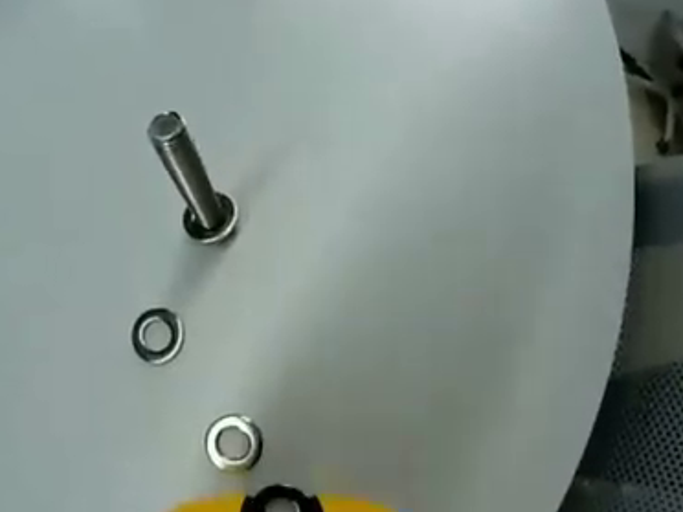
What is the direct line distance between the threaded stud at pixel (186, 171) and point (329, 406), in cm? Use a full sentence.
The threaded stud at pixel (186, 171) and point (329, 406) are 8.6 centimeters apart.
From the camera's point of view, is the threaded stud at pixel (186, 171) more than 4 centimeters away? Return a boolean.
true
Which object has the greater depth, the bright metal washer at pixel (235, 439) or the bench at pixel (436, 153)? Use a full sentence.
In this photo, of the bright metal washer at pixel (235, 439) and the bench at pixel (436, 153), the more distant one is the bench.
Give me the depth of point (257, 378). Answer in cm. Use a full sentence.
The range from the camera to point (257, 378) is 12.3 centimeters.
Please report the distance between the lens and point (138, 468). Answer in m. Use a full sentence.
Relative to the camera, point (138, 468) sits at a depth of 0.107 meters.
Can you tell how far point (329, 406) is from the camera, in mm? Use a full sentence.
The depth of point (329, 406) is 123 millimeters.
